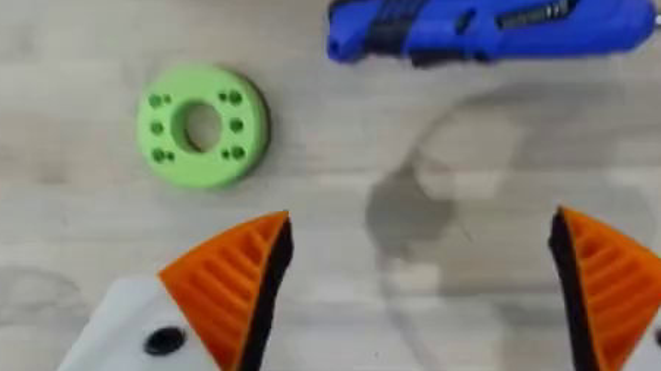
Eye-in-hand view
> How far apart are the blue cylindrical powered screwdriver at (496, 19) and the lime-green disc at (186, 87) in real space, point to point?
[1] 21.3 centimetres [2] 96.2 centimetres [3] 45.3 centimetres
1
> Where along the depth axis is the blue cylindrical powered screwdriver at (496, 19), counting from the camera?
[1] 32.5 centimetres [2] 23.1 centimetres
1
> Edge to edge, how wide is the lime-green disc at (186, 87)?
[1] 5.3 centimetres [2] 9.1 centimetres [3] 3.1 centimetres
2
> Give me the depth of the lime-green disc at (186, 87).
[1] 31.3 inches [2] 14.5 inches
2
